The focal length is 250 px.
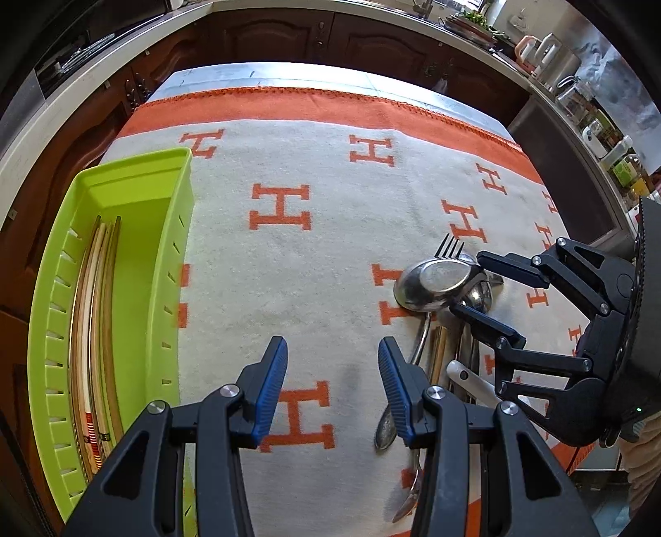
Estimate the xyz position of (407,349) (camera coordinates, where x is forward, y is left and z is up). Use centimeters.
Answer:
(16.4, -5.4, -4.7)

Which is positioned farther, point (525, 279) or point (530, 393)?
point (525, 279)

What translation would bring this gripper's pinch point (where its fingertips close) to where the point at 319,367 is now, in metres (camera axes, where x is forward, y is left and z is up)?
(0.019, 0.006, -0.019)

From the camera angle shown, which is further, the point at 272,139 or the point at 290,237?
the point at 272,139

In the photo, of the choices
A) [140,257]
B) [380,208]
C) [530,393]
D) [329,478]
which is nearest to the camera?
[530,393]

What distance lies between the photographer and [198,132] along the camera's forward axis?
0.20 meters

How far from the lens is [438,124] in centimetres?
28.6

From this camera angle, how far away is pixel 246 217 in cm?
17.8

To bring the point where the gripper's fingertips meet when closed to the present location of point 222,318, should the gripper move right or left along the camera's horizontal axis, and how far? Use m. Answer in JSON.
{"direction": "left", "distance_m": 0.067}

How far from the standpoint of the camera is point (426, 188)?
22.5 centimetres

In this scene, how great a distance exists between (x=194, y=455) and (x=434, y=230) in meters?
0.25

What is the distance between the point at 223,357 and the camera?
141 mm

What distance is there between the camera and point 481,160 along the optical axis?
27.6 centimetres

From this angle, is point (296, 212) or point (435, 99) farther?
point (435, 99)

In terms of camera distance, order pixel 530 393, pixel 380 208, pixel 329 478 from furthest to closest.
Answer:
1. pixel 380 208
2. pixel 329 478
3. pixel 530 393

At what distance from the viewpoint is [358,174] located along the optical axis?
0.21 m

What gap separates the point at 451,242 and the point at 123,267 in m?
0.27

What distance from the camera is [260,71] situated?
278mm

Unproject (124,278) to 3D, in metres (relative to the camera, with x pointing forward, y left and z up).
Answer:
(0.141, 0.150, 0.002)

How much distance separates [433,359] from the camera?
0.529ft

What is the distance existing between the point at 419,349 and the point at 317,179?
157 millimetres

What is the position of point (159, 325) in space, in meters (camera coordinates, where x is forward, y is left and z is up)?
(0.109, 0.088, -0.023)

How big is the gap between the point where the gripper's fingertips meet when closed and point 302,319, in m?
0.03

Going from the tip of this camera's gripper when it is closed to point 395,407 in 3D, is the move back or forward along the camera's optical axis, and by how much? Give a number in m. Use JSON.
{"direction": "back", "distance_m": 0.046}

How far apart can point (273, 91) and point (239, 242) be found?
0.22m

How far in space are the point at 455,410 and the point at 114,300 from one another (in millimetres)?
208

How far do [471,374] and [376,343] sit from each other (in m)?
0.07
